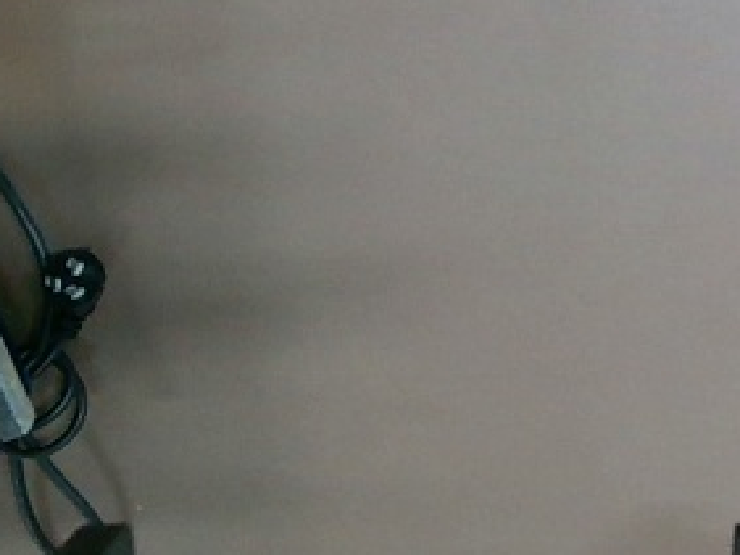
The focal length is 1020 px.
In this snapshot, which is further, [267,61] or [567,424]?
[567,424]

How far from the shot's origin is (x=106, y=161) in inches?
25.04

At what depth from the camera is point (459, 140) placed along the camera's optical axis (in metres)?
0.60

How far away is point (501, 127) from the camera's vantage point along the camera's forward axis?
0.60 metres

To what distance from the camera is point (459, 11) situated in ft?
1.90

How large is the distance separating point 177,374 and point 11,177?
154mm

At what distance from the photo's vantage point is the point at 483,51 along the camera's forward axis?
1.919 ft

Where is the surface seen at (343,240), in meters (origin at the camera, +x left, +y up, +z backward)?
(0.014, 0.023, -0.631)

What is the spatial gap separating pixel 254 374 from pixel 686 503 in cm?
28.8

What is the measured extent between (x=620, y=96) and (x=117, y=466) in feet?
1.29

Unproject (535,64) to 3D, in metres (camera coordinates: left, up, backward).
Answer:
(-0.097, 0.125, -0.582)

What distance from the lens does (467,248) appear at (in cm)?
62.1

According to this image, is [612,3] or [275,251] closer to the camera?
[612,3]

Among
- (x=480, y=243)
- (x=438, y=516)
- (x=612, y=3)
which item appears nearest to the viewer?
(x=612, y=3)

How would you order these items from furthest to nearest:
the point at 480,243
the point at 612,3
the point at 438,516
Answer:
the point at 438,516, the point at 480,243, the point at 612,3

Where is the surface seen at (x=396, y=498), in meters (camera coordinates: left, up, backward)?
(-0.019, -0.140, -0.677)

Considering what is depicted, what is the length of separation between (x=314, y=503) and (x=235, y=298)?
14.4 centimetres

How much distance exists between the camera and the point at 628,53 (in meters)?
0.57

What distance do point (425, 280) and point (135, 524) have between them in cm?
25.1

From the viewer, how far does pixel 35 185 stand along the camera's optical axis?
646 mm

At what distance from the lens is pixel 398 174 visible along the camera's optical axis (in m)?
0.61

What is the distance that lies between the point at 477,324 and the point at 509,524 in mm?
138

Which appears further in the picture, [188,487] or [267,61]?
[188,487]
